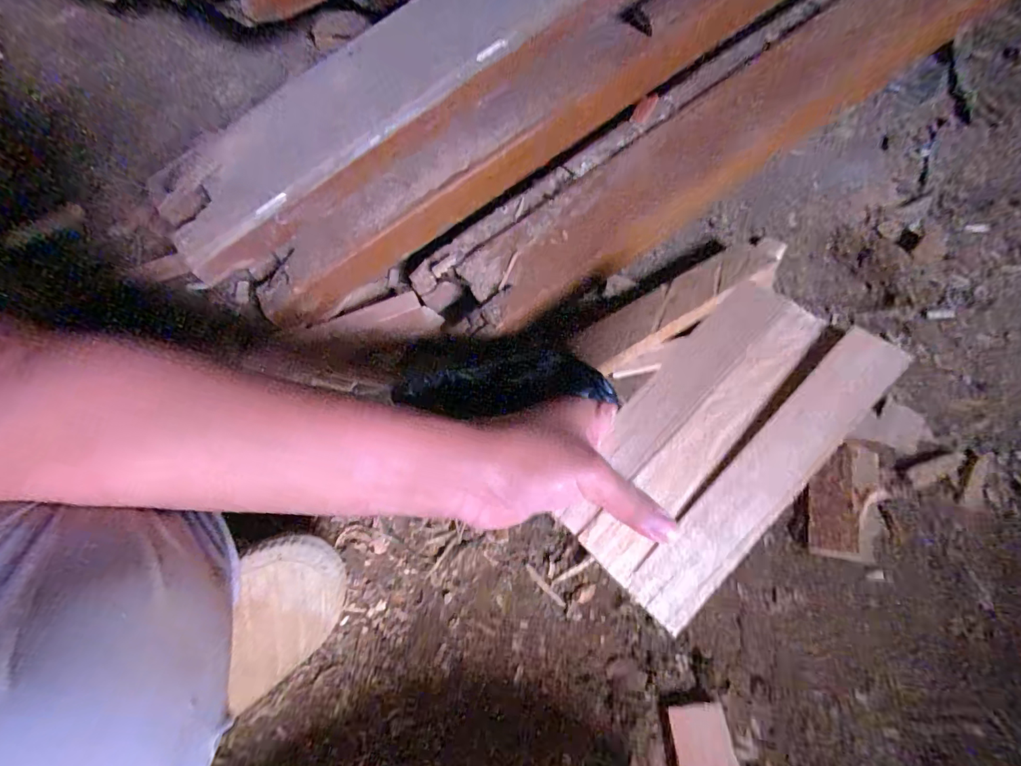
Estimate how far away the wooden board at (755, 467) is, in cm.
29.0
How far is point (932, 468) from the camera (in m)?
0.426
